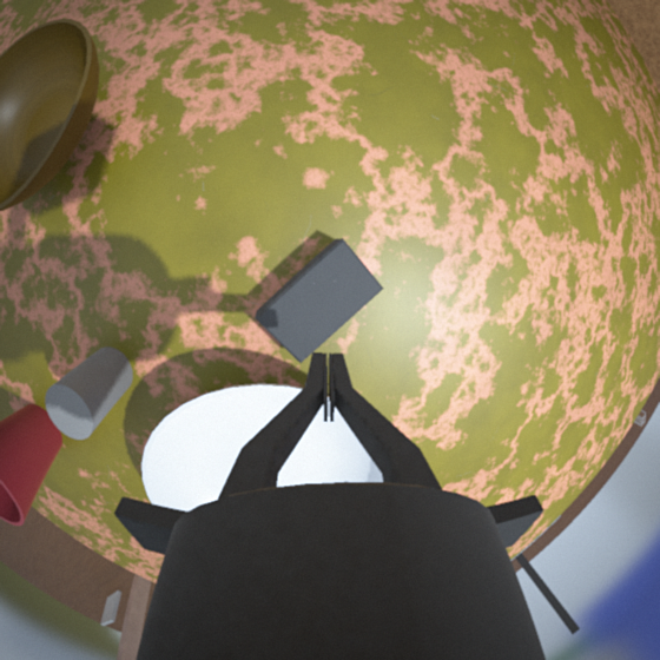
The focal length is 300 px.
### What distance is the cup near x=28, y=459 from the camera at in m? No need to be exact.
Its depth is about 0.12 m.

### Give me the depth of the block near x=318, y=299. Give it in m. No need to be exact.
Depth: 0.16 m.

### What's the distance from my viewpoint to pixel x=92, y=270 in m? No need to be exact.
0.15 m, roughly.

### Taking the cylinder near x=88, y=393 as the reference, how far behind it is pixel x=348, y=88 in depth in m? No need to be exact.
by 0.03 m

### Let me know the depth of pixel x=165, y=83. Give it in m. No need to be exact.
Depth: 0.13 m.

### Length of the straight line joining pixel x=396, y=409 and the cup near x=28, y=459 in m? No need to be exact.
0.28 m

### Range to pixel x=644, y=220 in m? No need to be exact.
0.24 m from the camera.

